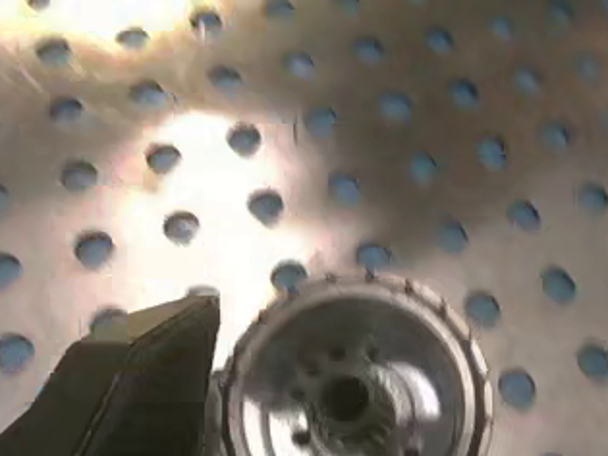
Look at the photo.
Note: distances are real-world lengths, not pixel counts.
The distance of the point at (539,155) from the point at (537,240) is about 2 cm.
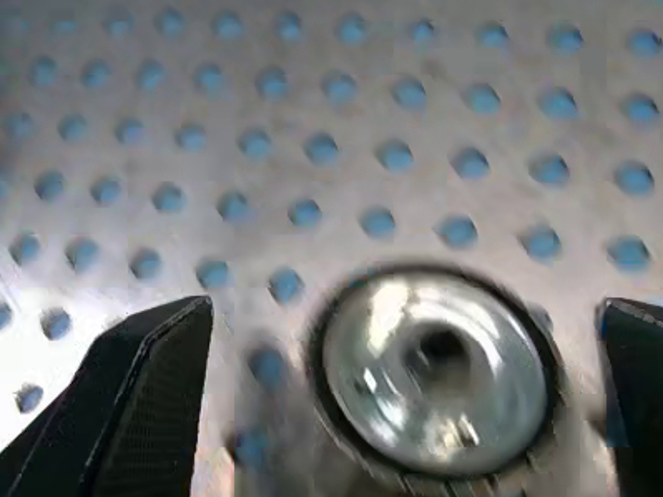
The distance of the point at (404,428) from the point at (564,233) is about 5 cm.
